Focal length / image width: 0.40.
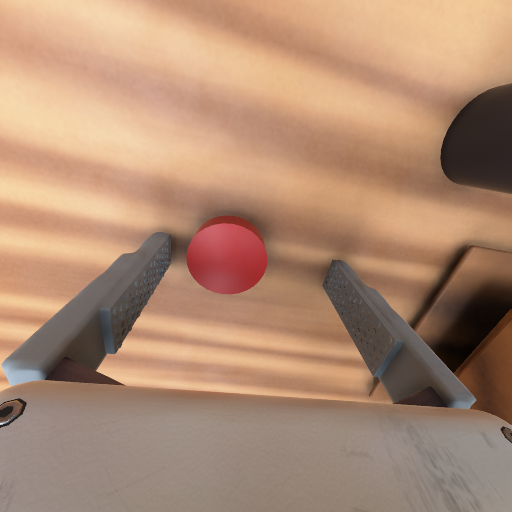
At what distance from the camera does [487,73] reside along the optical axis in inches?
4.20

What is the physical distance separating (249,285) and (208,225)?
4.1cm

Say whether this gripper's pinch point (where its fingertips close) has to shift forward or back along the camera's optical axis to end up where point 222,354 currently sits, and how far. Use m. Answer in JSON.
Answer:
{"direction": "forward", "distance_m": 0.039}

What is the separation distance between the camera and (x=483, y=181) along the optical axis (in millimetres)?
108

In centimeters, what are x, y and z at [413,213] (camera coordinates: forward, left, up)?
(13.7, -9.8, 2.6)

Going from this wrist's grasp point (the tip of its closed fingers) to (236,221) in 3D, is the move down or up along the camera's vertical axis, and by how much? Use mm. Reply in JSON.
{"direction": "up", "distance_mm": 22}

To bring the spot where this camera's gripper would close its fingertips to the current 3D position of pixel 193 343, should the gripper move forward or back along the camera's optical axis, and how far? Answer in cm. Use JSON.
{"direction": "forward", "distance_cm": 3.1}

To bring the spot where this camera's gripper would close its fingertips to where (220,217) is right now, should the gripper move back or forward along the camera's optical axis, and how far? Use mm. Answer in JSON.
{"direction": "back", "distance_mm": 25}

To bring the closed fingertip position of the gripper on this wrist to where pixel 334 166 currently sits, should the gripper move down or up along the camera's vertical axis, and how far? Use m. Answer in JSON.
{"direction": "up", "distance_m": 0.054}

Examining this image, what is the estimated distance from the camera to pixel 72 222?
12.9cm

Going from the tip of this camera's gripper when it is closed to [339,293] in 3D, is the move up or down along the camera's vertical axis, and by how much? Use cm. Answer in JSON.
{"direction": "down", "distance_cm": 1.8}

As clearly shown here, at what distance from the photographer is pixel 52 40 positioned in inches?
3.69

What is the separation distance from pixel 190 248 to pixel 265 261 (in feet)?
0.133

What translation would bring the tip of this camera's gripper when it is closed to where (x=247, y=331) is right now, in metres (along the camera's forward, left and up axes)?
(0.028, 0.005, -0.056)

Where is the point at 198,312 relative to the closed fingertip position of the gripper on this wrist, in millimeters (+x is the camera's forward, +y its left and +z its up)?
(17, 40, -38)

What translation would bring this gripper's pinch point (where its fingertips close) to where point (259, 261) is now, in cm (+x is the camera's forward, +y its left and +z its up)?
(-2.6, -0.4, 0.1)

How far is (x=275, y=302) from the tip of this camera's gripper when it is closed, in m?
0.039

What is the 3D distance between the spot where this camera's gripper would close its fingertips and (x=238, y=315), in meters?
0.047

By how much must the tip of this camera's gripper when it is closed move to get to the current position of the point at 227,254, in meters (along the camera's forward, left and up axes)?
(-0.032, 0.013, 0.005)

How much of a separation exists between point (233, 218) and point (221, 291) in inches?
1.68
